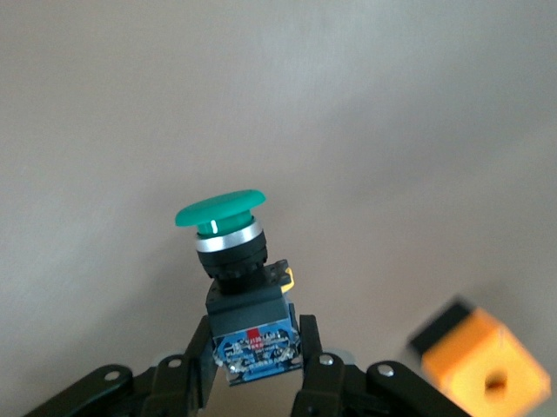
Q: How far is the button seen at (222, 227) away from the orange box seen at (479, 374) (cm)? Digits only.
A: 27.5
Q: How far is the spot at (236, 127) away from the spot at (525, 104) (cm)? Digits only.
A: 26.1
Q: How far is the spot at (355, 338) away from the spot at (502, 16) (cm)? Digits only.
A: 32.0
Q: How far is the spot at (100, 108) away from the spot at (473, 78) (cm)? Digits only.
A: 31.9
